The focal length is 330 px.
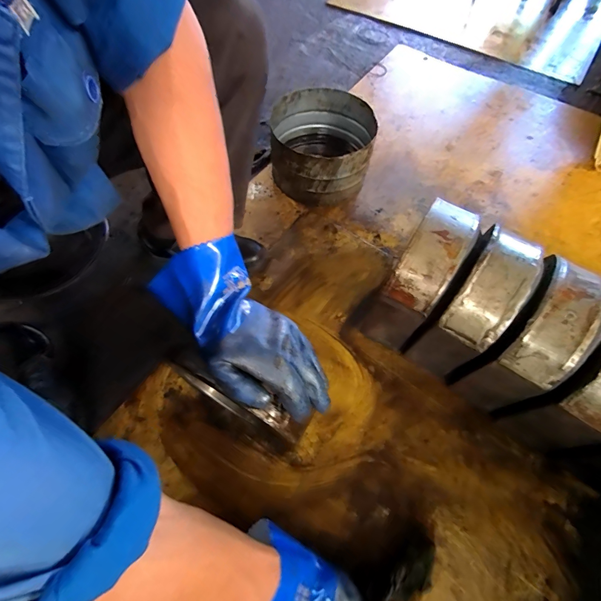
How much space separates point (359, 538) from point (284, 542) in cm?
16.1

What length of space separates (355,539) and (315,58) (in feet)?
4.780

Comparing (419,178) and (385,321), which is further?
(419,178)

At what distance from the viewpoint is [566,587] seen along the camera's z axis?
49.1cm

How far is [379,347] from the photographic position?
0.666 meters

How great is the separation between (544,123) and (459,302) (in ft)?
3.163

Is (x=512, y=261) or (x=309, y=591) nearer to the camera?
(x=309, y=591)

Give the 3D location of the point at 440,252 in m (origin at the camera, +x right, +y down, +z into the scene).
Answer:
(0.210, -0.072, 0.490)

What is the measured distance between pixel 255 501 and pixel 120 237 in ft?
2.110

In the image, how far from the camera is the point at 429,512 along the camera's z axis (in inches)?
21.08

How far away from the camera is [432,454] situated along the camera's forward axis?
22.84 inches

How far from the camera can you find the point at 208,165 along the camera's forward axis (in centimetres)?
31.0

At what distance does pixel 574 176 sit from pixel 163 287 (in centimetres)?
113.4

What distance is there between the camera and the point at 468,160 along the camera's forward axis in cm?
95.5

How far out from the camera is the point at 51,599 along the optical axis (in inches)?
7.19

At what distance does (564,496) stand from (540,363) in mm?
293

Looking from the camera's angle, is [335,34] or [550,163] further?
[335,34]

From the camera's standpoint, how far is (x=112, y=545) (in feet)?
0.668

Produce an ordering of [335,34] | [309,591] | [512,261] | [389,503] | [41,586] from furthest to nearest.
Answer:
[335,34], [389,503], [512,261], [309,591], [41,586]

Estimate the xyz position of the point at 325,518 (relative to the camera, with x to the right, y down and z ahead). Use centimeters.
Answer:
(4.0, 34.8, 52.2)

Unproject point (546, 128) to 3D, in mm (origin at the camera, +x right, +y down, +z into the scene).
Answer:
(776, -542, 1032)

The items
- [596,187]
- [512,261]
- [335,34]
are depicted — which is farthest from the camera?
[335,34]

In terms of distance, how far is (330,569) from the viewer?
0.430m
